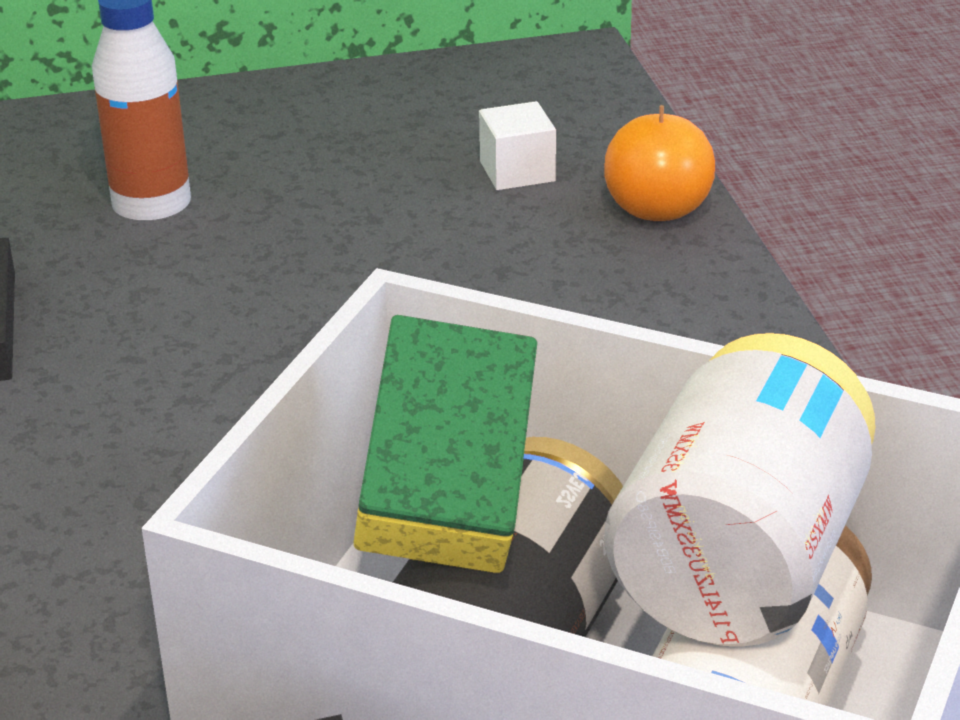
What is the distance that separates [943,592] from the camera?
849mm

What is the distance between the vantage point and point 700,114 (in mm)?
2787

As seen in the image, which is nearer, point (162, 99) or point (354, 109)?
point (162, 99)

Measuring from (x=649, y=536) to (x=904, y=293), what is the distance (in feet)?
5.683

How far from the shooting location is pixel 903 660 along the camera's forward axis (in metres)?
0.846

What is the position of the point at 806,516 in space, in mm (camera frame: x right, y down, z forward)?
(119, 57, 717)

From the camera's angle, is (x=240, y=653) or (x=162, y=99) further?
(x=162, y=99)

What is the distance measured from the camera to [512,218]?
1164 millimetres

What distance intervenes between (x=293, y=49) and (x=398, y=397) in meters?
0.602

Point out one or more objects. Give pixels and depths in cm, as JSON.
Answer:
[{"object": "cube", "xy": [517, 145], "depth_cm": 117.7}, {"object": "bottle", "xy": [139, 113], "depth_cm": 113.1}]

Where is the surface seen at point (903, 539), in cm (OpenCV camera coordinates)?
(18.1, 7.7, 84.3)

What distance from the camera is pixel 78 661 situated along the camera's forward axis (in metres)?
0.860

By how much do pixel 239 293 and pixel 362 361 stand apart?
0.239m

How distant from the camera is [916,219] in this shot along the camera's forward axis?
2539 mm

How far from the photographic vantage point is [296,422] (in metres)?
0.831

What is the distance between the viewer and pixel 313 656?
2.442 feet

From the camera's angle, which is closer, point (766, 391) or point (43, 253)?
point (766, 391)

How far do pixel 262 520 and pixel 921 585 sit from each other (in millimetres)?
285
